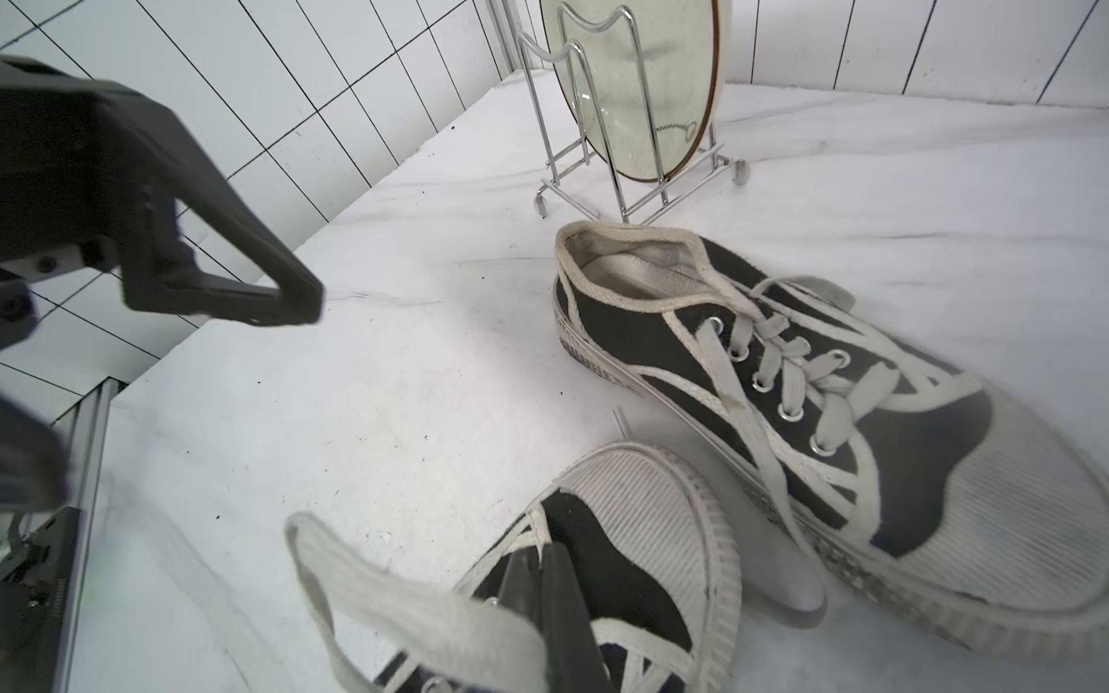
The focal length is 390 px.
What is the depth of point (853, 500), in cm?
13.7
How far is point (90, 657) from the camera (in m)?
0.27
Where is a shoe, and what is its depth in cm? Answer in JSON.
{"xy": [918, 482], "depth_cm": 13.7}
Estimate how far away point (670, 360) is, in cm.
17.7
